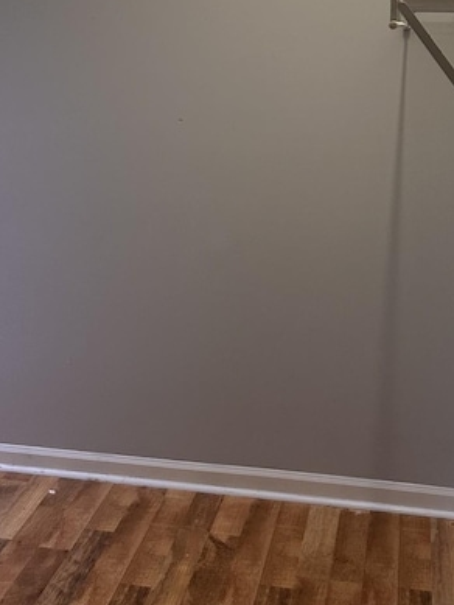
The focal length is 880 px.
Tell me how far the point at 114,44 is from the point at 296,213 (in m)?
0.79

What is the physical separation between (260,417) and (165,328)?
42 centimetres

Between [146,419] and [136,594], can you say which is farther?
[146,419]

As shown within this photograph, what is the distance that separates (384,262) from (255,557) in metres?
0.95

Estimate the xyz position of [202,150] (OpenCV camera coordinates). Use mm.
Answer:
(-77, -483, 2768)

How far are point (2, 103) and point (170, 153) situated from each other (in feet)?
1.91

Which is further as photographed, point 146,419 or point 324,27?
point 146,419

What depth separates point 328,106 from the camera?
2656 mm

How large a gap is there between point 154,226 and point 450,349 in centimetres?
101

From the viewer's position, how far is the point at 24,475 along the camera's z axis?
10.3ft

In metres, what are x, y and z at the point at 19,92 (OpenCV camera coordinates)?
(-0.68, -0.68, 2.83)

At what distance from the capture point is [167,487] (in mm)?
3079

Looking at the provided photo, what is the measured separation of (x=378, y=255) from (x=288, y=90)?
586 mm

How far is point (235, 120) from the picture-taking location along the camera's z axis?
107 inches

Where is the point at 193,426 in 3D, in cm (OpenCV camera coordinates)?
(-11, 40, 303)

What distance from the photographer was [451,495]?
2.92 metres

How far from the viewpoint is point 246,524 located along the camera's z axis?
113 inches

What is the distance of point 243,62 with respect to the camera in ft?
8.76

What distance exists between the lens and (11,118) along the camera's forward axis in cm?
286

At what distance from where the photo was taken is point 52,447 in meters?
3.16
